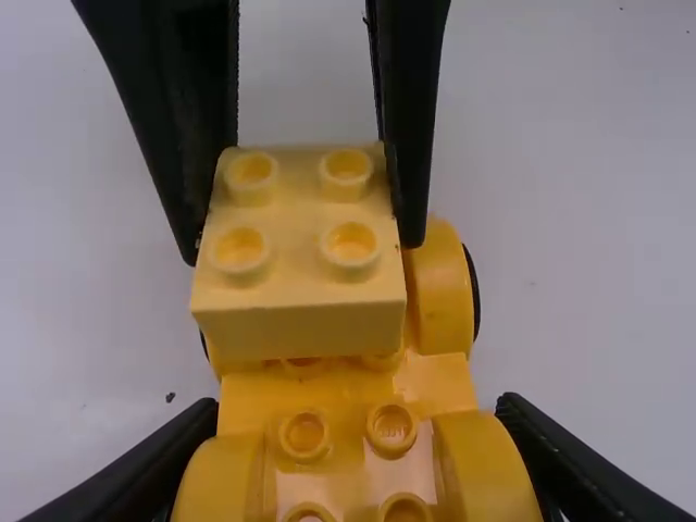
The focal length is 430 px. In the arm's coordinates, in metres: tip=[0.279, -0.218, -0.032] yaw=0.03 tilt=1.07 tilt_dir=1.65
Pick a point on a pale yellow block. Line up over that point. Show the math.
Pale yellow block: at (299, 294)
Going straight down, the gripper lands at: (359, 419)
Offset right in the image ≈ -0.005 m
Offset up in the image ≈ 0.006 m
Image right, in the arm's axes = (cos(yaw), sin(yaw)) = (cos(0.03), sin(0.03)) = (1.000, 0.030)
Image up, in the arm's axes = (-sin(yaw), cos(yaw)) = (-0.030, 1.000)
Move = offset right × image right + offset up × image up = -0.005 × (1.000, 0.030) + 0.006 × (-0.030, 1.000) = (-0.005, 0.006) m
Target = tip + move = (0.279, -0.218) + (-0.005, 0.006) = (0.274, -0.212) m
Length of the move = √((-0.005)² + 0.006²) = 0.008 m
Lined up already (within 0.02 m)? 0.008 < 0.02, so yes
